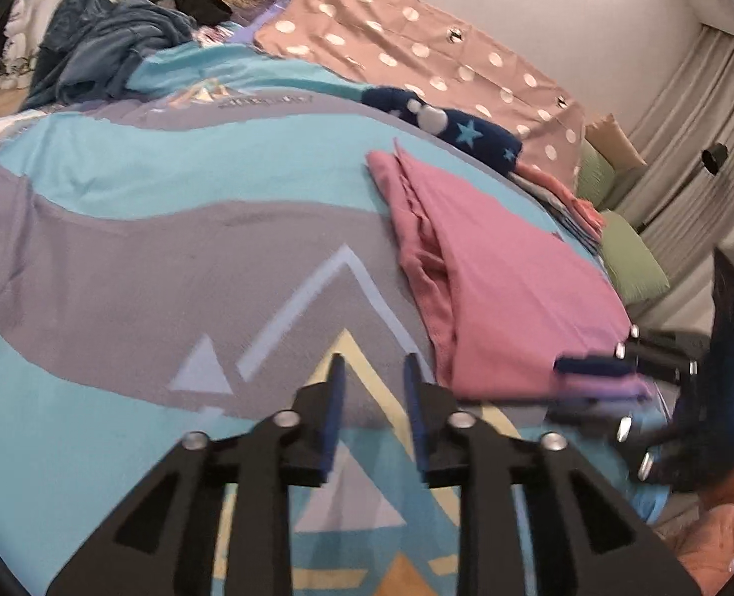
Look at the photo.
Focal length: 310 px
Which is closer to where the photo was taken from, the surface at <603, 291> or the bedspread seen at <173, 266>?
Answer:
The bedspread seen at <173, 266>.
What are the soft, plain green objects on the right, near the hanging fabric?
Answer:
Pillows
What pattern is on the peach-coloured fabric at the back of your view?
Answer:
White polka dots
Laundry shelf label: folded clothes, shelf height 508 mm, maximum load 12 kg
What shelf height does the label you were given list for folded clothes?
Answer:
The label lists a shelf height of 508 mm.
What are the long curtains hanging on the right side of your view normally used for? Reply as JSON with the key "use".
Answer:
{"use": "covering a window to block light and give privacy"}
